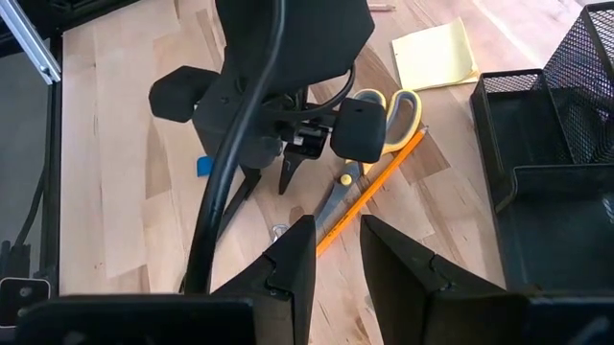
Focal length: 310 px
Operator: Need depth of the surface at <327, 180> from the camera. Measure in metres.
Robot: 0.304
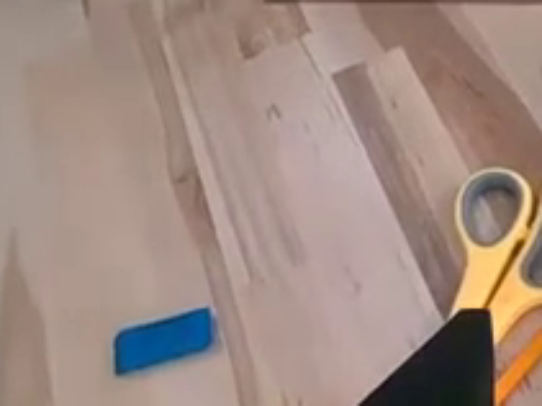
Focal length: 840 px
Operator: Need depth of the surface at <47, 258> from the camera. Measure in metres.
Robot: 0.476
